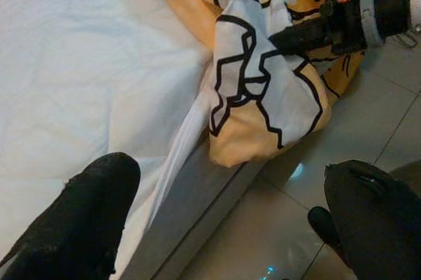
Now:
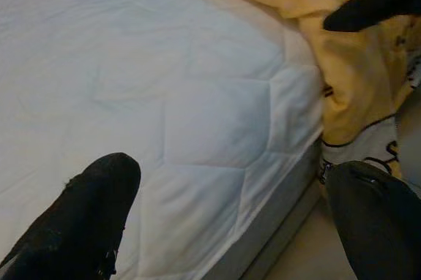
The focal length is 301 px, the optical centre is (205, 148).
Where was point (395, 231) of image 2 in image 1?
on the gripper
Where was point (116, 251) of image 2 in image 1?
on the gripper
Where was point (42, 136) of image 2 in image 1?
out of view
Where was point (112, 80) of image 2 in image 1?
out of view
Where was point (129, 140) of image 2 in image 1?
out of view
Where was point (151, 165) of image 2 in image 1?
out of view
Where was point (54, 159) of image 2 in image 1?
out of view
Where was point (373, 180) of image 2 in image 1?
on the gripper
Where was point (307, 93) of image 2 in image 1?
hidden
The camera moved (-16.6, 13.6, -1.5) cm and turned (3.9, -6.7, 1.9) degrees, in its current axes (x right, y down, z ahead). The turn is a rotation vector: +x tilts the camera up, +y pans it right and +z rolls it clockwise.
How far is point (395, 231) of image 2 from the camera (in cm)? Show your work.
In image 1: it moves with the camera, so can't triangulate
Estimated depth: about 6.8 cm
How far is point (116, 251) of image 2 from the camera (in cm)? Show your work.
In image 1: it moves with the camera, so can't triangulate
Estimated depth: about 8.3 cm
